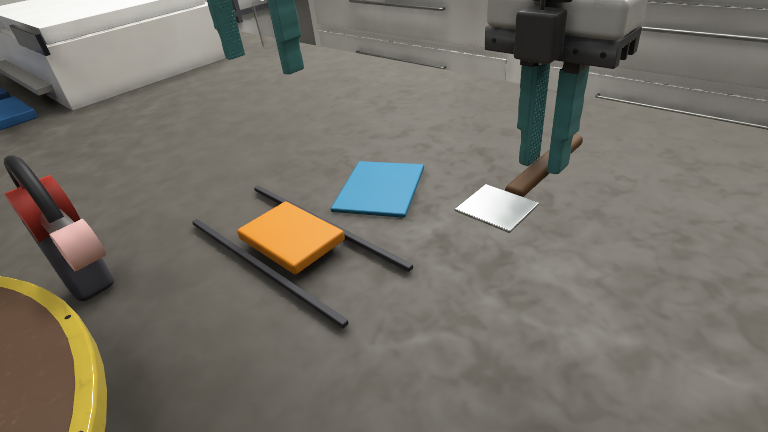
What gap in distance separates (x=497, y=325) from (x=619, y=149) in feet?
1.503

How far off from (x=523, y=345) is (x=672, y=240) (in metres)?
0.270

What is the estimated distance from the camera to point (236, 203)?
0.776 meters

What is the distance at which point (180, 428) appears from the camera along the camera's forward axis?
0.454 m

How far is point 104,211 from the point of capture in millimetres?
795

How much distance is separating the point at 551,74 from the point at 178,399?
6.996 feet

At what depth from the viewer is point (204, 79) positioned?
1.328 m

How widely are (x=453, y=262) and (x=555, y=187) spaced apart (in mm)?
235

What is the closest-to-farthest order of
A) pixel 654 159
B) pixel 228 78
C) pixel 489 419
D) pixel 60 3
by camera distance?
pixel 489 419
pixel 654 159
pixel 228 78
pixel 60 3

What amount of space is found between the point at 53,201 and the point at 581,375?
58.4 cm

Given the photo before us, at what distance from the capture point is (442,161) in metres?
0.824

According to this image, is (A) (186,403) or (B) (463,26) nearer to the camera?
(A) (186,403)

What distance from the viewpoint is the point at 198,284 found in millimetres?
621

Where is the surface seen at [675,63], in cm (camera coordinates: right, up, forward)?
(112.6, 58.9, 181.3)

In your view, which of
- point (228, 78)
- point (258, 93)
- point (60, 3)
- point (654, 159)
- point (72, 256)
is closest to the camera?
point (72, 256)

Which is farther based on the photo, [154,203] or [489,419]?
[154,203]

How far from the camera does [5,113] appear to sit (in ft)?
3.874

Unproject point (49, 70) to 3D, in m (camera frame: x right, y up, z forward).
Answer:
(-0.836, 0.364, 1.173)

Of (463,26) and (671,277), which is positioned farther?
(463,26)

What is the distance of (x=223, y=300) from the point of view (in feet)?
1.942

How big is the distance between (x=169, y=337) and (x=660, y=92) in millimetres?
2027

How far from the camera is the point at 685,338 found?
0.482 meters

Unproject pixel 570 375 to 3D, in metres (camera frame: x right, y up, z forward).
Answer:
(0.183, -0.156, 0.460)
